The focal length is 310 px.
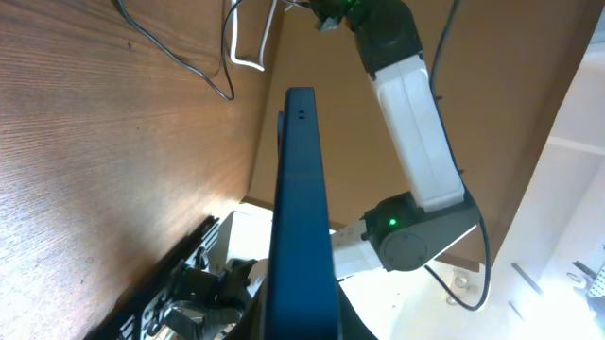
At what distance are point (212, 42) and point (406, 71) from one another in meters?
0.298

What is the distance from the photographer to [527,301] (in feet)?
8.741

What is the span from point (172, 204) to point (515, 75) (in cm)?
89.2

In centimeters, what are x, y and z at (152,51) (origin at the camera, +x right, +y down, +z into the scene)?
(-16.1, -12.8, 32.7)

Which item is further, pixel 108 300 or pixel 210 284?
pixel 210 284

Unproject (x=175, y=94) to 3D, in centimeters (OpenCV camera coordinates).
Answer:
(-16.5, -9.8, 39.4)

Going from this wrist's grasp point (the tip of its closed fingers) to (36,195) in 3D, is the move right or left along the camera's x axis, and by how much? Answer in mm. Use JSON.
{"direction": "left", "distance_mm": 202}

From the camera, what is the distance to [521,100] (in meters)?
0.820

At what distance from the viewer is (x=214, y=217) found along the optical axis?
69.7 cm

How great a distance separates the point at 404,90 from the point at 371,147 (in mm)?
584

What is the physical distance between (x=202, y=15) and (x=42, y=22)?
24.0cm

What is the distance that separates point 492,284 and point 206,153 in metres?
3.076

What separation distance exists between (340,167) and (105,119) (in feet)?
2.342

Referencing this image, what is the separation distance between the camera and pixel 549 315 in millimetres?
2379

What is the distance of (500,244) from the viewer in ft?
3.008

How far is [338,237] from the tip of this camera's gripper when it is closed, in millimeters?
345

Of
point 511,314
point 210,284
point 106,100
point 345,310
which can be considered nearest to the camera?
point 345,310

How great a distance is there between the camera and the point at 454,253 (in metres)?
0.951

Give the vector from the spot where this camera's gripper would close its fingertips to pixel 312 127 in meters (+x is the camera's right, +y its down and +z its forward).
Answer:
(0.005, -0.051, 0.031)

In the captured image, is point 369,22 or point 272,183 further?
point 272,183

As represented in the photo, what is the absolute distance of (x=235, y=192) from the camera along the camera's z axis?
83.6 cm

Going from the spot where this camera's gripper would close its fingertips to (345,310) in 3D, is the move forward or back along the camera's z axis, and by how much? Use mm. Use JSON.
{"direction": "back", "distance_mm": 31}

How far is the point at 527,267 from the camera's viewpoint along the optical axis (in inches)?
103.55

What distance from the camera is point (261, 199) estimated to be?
3.347ft

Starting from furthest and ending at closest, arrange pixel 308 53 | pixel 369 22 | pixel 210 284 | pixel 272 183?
pixel 272 183
pixel 308 53
pixel 210 284
pixel 369 22

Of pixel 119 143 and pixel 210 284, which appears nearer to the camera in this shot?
pixel 119 143

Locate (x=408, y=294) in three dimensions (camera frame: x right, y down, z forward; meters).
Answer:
(1.014, 1.186, 2.933)
